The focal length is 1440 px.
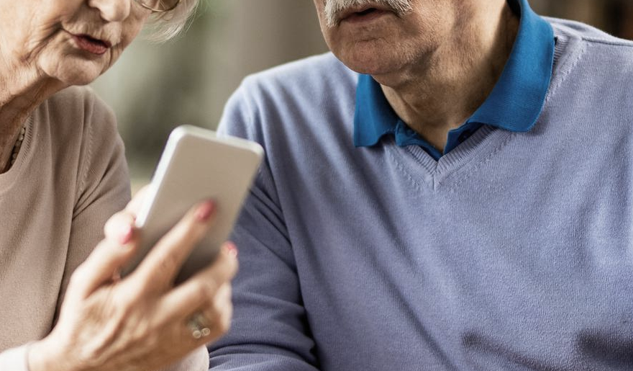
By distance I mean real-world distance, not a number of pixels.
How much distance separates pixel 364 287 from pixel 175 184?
0.56 metres

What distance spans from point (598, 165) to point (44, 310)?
0.64m

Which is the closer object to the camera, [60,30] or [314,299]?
[60,30]

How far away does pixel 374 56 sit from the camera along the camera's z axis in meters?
1.68

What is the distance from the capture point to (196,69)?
4488mm

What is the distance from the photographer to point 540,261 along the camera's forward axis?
1.64 m

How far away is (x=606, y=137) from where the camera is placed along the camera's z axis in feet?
5.42

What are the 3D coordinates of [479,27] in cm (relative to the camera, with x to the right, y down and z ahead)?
(20, -19, 175)

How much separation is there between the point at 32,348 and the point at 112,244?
0.13 metres

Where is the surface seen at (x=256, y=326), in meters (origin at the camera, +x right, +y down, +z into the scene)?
(-0.07, 0.16, 1.66)

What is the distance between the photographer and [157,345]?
3.98 ft

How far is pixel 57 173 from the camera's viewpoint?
5.24ft

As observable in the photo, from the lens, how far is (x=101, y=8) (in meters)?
1.44

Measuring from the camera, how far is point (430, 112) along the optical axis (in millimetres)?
1725

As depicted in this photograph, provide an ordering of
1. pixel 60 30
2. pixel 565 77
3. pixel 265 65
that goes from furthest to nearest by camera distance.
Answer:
pixel 265 65, pixel 565 77, pixel 60 30

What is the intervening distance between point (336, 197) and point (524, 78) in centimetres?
26

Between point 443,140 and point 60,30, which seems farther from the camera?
point 443,140

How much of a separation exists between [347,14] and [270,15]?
2.78 m

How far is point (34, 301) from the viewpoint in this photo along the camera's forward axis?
60.5 inches

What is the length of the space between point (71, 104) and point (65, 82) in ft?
0.57

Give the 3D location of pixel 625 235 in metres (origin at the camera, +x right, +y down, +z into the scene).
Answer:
(0.34, 0.05, 1.62)

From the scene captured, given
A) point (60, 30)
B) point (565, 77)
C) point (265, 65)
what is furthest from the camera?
point (265, 65)
